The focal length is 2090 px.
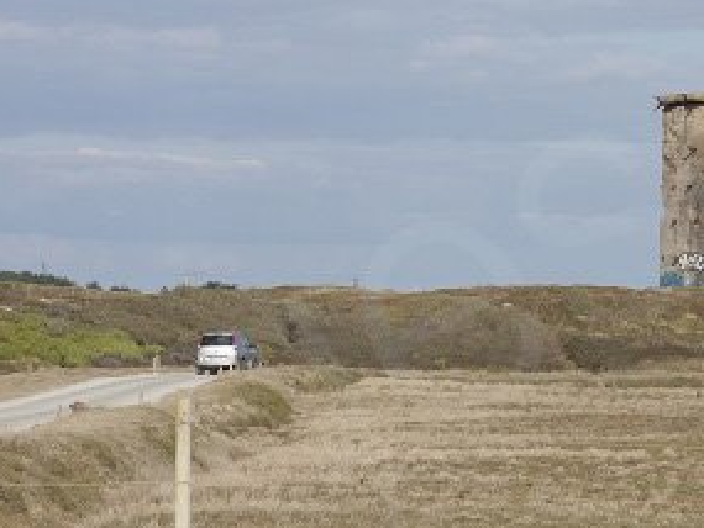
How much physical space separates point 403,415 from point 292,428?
16.0ft

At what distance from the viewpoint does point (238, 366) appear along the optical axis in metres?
77.4

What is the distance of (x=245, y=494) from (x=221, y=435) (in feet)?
44.4

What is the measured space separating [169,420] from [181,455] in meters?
23.6

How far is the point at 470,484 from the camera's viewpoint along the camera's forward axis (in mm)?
31954

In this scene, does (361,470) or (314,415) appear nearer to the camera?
(361,470)

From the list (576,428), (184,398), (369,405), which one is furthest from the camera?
(369,405)

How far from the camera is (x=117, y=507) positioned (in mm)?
27680

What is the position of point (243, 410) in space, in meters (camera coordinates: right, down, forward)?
(-2.56, 3.46, 49.11)

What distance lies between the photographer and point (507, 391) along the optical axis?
7134 cm

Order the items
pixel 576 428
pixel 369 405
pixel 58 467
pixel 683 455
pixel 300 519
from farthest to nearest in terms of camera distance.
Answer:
1. pixel 369 405
2. pixel 576 428
3. pixel 683 455
4. pixel 58 467
5. pixel 300 519

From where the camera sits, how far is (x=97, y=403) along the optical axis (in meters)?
50.4

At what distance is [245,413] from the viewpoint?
48.9 m

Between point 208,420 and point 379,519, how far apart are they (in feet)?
60.5

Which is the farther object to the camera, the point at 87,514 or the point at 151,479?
the point at 151,479

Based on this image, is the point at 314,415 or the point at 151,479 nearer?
the point at 151,479

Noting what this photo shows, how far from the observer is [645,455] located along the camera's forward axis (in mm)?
39182

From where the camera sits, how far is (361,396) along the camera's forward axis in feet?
220

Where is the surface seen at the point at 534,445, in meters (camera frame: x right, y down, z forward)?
(3.69, 3.67, 42.02)

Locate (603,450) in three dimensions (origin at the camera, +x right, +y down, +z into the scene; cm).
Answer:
(491, 363, 4047)

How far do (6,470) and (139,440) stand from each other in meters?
8.34

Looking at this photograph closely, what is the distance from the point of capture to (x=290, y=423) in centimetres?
5212

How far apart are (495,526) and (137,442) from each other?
12013 millimetres
